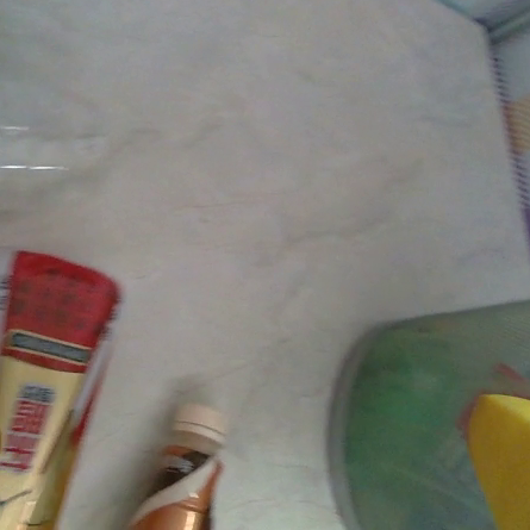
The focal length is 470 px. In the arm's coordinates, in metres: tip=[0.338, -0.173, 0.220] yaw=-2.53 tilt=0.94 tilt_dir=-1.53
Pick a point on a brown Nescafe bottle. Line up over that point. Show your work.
Brown Nescafe bottle: at (179, 503)
Where the gripper would land: (44, 405)
Offset right in the image ≈ 0.084 m
Offset up in the image ≈ -0.053 m
Image right, in the arm's axes = (cos(yaw), sin(yaw)) = (cos(-2.53), sin(-2.53)) = (-0.819, -0.574)
Image up, in the arm's axes = (-sin(yaw), cos(yaw)) = (0.574, -0.819)
Move = offset right × image right + offset up × image up = 0.084 × (-0.819, -0.574) + (-0.053) × (0.574, -0.819) = (-0.099, -0.005) m
New position = tip + move = (0.338, -0.173) + (-0.099, -0.005) = (0.239, -0.178) m
Length of the move = √((-0.099)² + (-0.005)²) = 0.099 m
Lined up before moving (within 0.02 m)? 0.099 ≥ 0.02, so no
